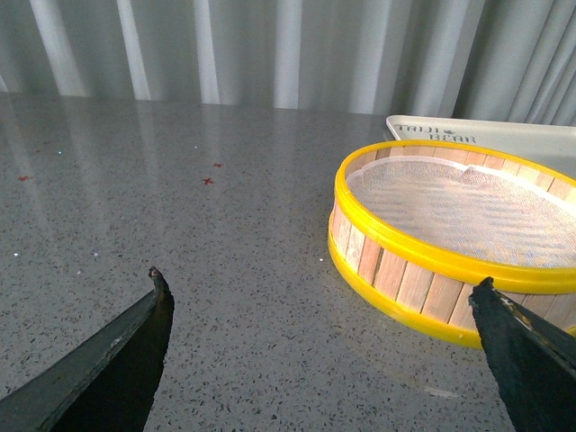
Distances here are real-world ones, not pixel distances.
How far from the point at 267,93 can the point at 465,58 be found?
14.88 inches

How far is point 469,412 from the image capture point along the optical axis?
20.0cm

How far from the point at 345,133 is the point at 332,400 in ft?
1.633

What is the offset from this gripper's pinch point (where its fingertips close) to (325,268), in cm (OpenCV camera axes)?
(2.3, 1.8, 20.0)

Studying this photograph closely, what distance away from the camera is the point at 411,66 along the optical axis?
0.691 meters

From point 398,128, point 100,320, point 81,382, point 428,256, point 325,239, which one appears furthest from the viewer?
point 398,128

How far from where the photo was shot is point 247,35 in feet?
2.188

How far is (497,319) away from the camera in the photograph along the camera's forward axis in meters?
0.089

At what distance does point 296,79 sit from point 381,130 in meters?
0.190

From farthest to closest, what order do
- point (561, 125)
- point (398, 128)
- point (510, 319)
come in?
point (561, 125), point (398, 128), point (510, 319)

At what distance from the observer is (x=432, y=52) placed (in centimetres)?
65.9

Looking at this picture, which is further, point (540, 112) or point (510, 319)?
point (540, 112)

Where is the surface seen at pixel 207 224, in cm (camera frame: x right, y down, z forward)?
(-7.9, 0.3, 35.3)

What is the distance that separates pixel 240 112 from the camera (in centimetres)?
70.3

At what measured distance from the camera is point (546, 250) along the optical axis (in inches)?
11.52

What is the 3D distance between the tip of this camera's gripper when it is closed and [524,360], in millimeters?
50

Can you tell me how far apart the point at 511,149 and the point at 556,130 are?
0.170 meters

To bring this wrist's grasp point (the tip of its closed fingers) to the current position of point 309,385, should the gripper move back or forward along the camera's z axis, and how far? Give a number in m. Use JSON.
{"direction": "forward", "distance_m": 0.108}

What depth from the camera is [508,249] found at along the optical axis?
11.45 inches

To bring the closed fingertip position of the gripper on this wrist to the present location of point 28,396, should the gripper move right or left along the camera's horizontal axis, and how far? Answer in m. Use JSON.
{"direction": "left", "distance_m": 0.053}

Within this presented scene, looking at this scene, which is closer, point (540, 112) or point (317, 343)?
point (317, 343)

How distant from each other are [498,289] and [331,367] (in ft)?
0.363

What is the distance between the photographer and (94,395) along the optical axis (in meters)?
0.065

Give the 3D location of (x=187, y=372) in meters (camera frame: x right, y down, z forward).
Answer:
(-0.060, 0.090, 0.214)

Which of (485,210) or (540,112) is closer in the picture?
(485,210)

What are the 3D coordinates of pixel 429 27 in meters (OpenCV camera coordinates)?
(0.257, -0.351, 0.643)

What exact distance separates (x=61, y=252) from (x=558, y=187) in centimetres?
45.2
